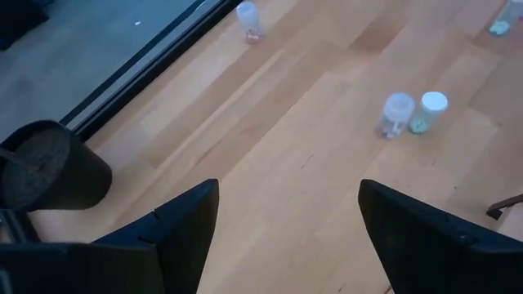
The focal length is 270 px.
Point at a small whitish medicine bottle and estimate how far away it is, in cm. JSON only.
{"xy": [435, 102], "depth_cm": 30.1}
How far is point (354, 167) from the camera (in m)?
0.35
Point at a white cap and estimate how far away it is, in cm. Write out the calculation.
Pixel: (248, 20)
Edges: (236, 13), (257, 13)
Size in the image = 257 - 236 = 21 px
Physical size ≈ 3.5 cm
Distance = focal length * physical size / size in the image = 270 * 3.5 / 21 = 45.0 cm
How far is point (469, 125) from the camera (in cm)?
34.5
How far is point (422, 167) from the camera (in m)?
0.34
